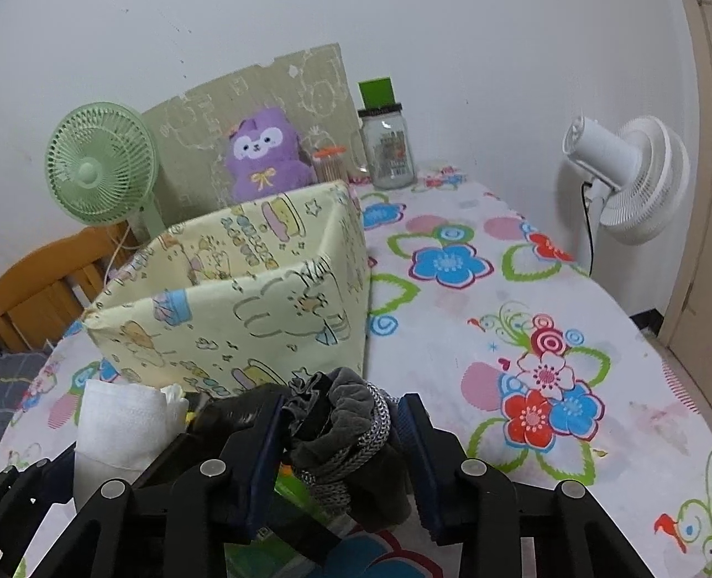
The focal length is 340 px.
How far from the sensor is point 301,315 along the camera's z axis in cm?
17.5

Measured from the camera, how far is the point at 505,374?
0.642 ft

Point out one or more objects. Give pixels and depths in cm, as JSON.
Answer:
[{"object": "white cloth", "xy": [119, 425], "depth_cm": 9.9}, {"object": "grey drawstring pouch", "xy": [345, 425], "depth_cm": 9.2}, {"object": "green packet", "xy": [290, 497], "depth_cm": 13.5}]

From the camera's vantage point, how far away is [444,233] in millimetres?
371

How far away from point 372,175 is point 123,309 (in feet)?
1.452

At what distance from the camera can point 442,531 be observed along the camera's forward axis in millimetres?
58

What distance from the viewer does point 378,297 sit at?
29.5 cm

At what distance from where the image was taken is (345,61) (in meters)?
0.533

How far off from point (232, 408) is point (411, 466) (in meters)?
0.077

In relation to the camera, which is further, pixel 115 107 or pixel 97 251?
pixel 97 251

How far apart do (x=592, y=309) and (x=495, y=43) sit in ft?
1.949

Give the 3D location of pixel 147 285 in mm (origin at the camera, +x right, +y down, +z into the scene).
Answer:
(-184, -6, 262)

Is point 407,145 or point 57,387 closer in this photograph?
point 57,387

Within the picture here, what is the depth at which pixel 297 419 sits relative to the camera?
98 millimetres

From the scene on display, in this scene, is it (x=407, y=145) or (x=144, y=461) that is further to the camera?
(x=407, y=145)

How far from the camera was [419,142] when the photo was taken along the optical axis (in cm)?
62.6

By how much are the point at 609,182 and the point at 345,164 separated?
0.513 metres

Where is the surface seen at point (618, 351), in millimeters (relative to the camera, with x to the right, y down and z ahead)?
(184, 39, 182)
